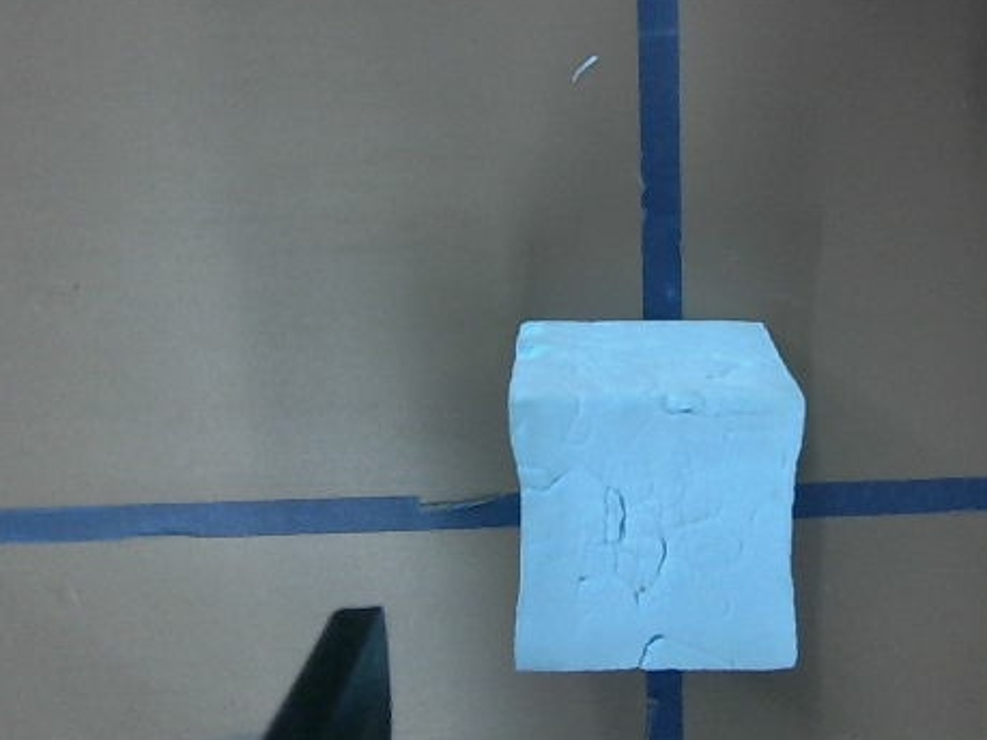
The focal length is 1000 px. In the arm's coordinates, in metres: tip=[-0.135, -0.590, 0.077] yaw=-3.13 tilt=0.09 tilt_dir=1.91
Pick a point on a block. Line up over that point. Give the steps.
Block: pixel (656, 429)
Where the gripper would land: (668, 530)
Offset right in the picture ≈ -0.002 m
Offset up in the picture ≈ 0.021 m
Picture right, in the arm's axes = (cos(yaw), sin(yaw)) = (cos(-3.13), sin(-3.13)) = (-1.000, -0.012)
Picture up, in the arm's axes = (-sin(yaw), cos(yaw)) = (0.012, -1.000)
Move = offset right * picture right + offset up * picture up = -0.002 * (-1.000, -0.012) + 0.021 * (0.012, -1.000) = (0.002, -0.021) m
New position = tip + move = (-0.135, -0.590) + (0.002, -0.021) = (-0.133, -0.611) m
Length of the move = sqrt(0.002^2 + (-0.021)^2) = 0.021 m
Lined up before the move (within 0.02 m)? 0.021 >= 0.02, so no
